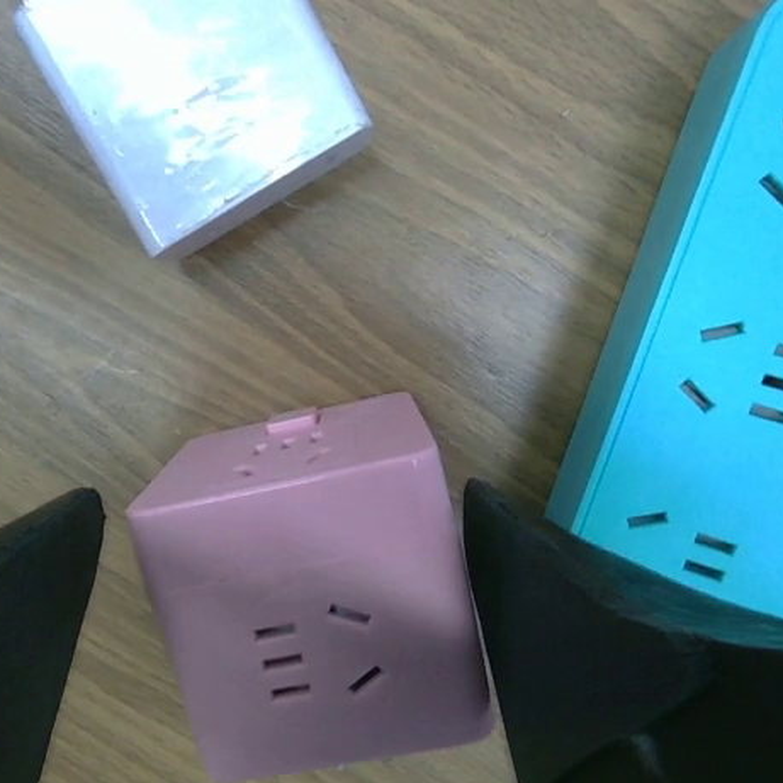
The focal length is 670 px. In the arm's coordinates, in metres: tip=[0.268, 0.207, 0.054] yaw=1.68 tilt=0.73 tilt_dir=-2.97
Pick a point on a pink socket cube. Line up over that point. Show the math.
Pink socket cube: pixel (298, 547)
Where the gripper would land: (280, 499)
Error right in the picture ≈ 0.006 m
Error up in the picture ≈ -0.001 m
Picture right, in the arm's axes = (cos(yaw), sin(yaw)) = (cos(1.68), sin(1.68)) = (-0.109, 0.994)
Picture up, in the arm's axes = (-sin(yaw), cos(yaw)) = (-0.994, -0.109)
Move = error right · picture right + error up · picture up = 0.006 · (-0.109, 0.994) + (-0.001) · (-0.994, -0.109) = (0.000, 0.006) m
Goal = tip + move = (0.268, 0.207) + (0.000, 0.006) = (0.268, 0.213) m
Distance to move = √(0.000² + 0.006²) = 0.006 m
Lined up before the move (within 0.02 m)? 0.006 < 0.02, so yes
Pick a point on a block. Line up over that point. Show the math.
Block: pixel (208, 106)
Where the gripper would land: (280, 499)
Error right in the picture ≈ -0.013 m
Error up in the picture ≈ 0.083 m
Picture right, in the arm's axes = (cos(yaw), sin(yaw)) = (cos(1.68), sin(1.68)) = (-0.109, 0.994)
Picture up, in the arm's axes = (-sin(yaw), cos(yaw)) = (-0.994, -0.109)
Move = error right · picture right + error up · picture up = -0.013 · (-0.109, 0.994) + 0.083 · (-0.994, -0.109) = (-0.081, -0.022) m
Goal = tip + move = (0.268, 0.207) + (-0.081, -0.022) = (0.187, 0.185) m
Distance to move = √((-0.081)² + (-0.022)²) = 0.084 m
Lined up before the move (within 0.02 m)? 0.084 ≥ 0.02, so no
